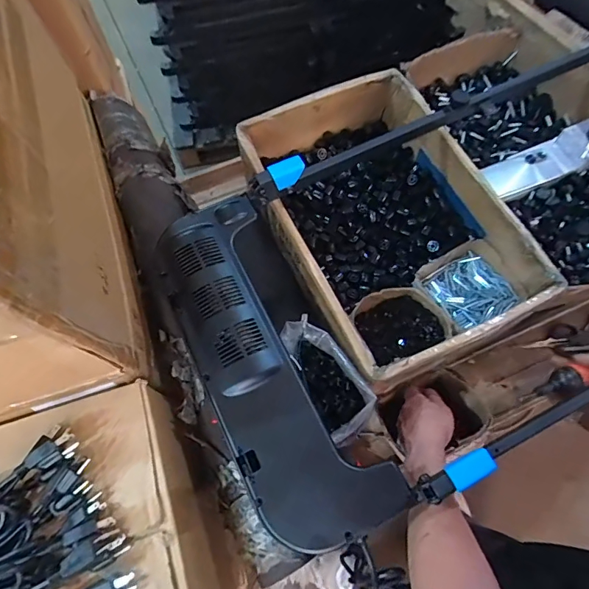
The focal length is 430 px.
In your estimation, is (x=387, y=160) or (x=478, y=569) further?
(x=387, y=160)

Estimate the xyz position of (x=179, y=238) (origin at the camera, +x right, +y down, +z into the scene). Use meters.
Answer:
(-0.167, -0.080, 0.627)

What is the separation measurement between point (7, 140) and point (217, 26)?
1192mm

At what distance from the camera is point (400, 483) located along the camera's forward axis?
50.6cm

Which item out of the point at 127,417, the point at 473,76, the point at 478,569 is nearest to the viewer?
the point at 478,569

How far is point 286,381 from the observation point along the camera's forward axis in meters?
0.551

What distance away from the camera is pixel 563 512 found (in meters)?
1.288

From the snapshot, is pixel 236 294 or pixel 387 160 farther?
pixel 387 160

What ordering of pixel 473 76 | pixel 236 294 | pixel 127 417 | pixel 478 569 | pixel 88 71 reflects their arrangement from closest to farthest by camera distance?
pixel 478 569, pixel 127 417, pixel 236 294, pixel 88 71, pixel 473 76

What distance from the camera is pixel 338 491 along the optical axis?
50.7 centimetres

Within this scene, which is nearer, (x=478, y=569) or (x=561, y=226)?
(x=478, y=569)

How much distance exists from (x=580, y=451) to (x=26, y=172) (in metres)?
1.589

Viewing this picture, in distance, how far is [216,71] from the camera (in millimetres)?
1525

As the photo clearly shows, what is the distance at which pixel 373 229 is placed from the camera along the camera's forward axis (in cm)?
84.3

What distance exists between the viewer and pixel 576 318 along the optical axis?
832 mm

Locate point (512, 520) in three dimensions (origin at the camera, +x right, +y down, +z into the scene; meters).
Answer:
(0.678, 0.703, 1.350)

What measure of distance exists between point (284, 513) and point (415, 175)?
2.145 ft

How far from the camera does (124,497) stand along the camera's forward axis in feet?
1.668

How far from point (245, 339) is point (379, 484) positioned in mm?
238

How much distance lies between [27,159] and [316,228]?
52.3cm

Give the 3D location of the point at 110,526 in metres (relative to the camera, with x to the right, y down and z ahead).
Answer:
(-0.210, 0.266, 0.496)

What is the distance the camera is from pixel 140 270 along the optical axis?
68.3 cm

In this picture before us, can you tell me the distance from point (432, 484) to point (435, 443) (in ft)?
0.406
